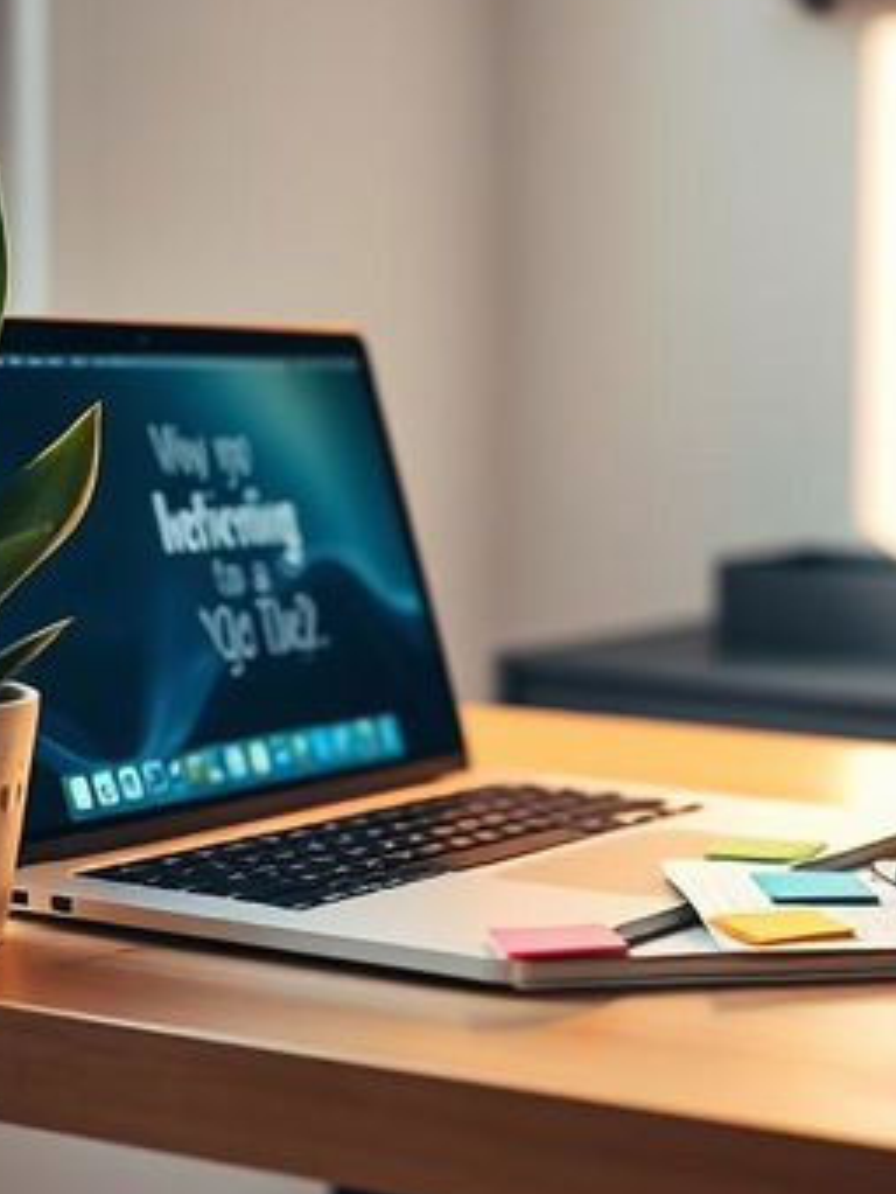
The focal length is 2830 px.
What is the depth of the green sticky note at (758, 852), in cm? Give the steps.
Endpoints: (706, 850), (817, 853)
Actual size ≈ 5.3 cm
Apparent size = sqrt((817 - 706)^2 + (853 - 850)^2) = 111 px
Depth = focal length * actual size / apparent size = 2830 * 5.3 / 111 = 135.1 cm
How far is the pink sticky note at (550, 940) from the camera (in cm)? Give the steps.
Endpoints: (493, 947), (626, 940)
Actual size ≈ 5.3 cm
Apparent size = sqrt((626 - 493)^2 + (947 - 940)^2) = 133 px
Depth = focal length * actual size / apparent size = 2830 * 5.3 / 133 = 112.8 cm
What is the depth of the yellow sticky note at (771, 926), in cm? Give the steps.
Endpoints: (712, 931), (844, 923)
Actual size ≈ 5.5 cm
Apparent size = sqrt((844 - 712)^2 + (931 - 923)^2) = 132 px
Depth = focal length * actual size / apparent size = 2830 * 5.5 / 132 = 117.9 cm
